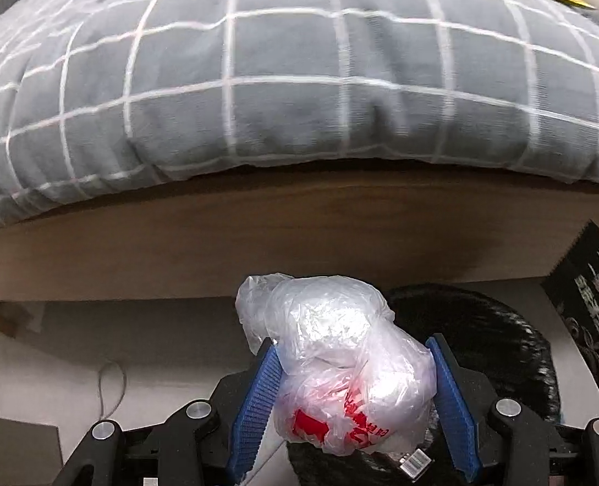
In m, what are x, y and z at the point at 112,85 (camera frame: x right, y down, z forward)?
(-0.092, -0.075, 0.131)

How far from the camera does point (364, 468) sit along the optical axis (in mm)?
352

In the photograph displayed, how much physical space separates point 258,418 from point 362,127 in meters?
0.119

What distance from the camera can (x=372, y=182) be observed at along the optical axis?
194 mm

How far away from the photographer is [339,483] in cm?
27.7

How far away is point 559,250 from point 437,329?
17.2 cm

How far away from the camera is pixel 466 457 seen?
0.058 metres

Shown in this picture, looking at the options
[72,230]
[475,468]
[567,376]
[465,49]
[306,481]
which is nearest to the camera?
[475,468]

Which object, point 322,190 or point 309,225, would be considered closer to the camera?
point 322,190

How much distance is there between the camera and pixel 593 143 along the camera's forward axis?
0.127 meters

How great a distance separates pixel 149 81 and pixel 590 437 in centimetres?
19.8

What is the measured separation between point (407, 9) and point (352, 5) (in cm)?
2.5

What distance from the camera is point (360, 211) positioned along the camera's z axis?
219mm

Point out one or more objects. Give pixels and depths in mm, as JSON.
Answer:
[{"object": "crumpled bag", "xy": [350, 372], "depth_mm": 91}, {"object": "quilt", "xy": [300, 70], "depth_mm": 129}]

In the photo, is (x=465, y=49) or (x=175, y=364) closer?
(x=465, y=49)

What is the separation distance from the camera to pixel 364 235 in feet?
0.807

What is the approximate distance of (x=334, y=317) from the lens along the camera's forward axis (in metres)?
0.102

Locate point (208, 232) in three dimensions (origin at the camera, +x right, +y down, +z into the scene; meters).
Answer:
(-0.065, -0.008, 0.234)
